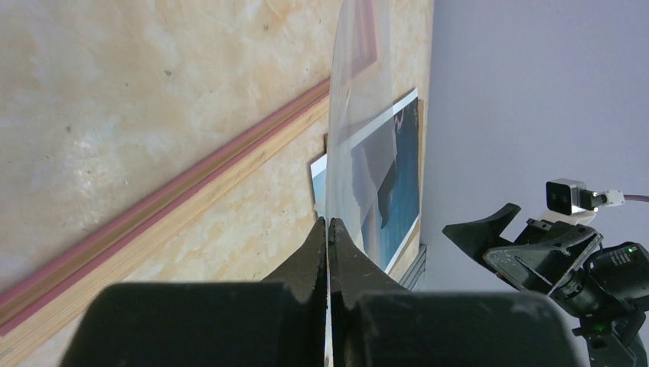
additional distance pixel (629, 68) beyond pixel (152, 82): 42.6cm
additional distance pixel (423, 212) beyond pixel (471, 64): 14.0cm
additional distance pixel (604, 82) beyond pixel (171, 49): 44.0cm
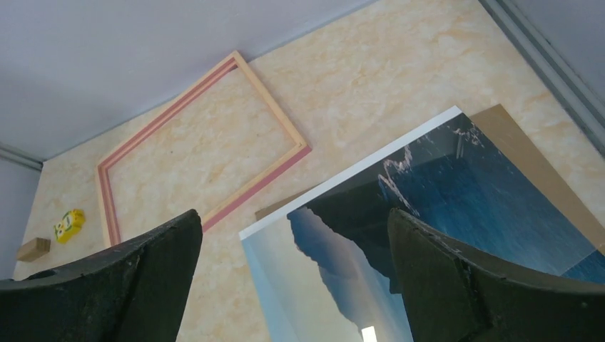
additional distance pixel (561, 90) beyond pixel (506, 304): 35.2cm
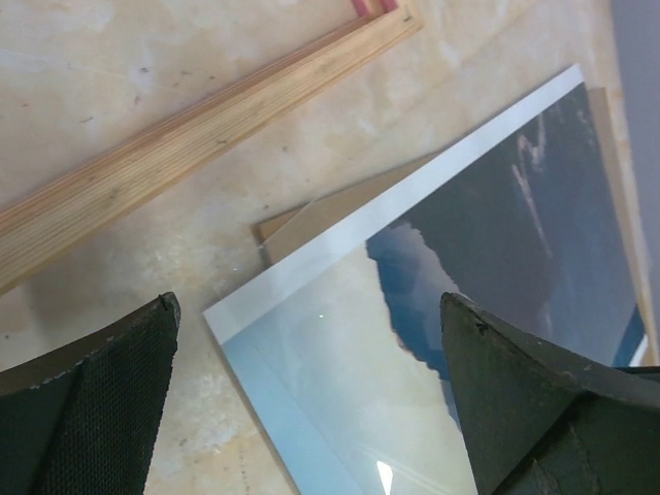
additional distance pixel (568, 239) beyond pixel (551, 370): 28.3cm
